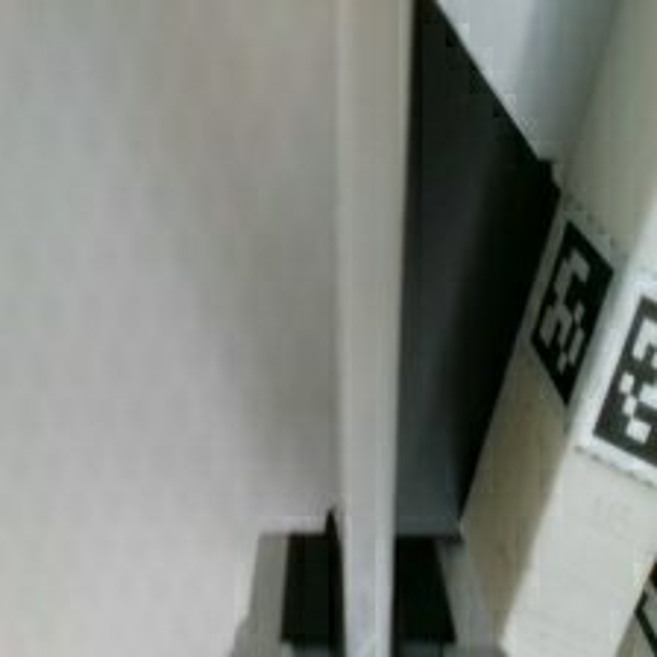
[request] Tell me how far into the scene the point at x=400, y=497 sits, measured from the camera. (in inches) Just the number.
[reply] 5.7
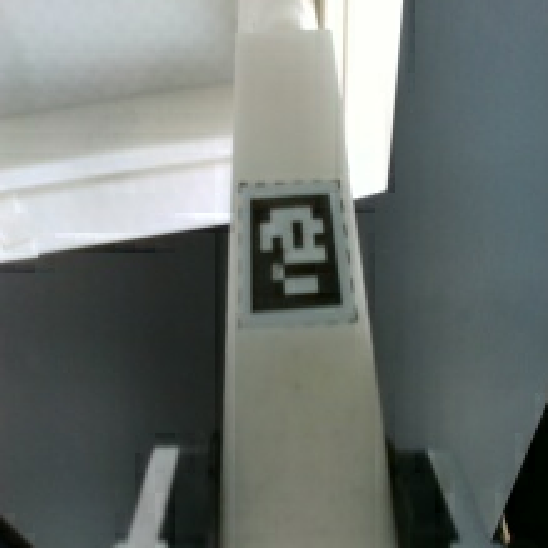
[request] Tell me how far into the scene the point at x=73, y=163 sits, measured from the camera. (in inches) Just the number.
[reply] 6.9
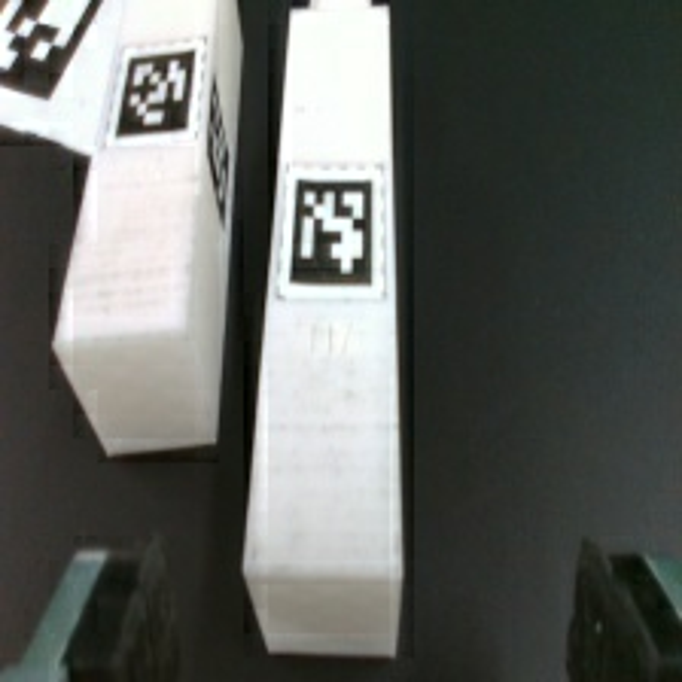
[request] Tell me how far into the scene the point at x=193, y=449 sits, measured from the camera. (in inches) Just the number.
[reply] 5.3
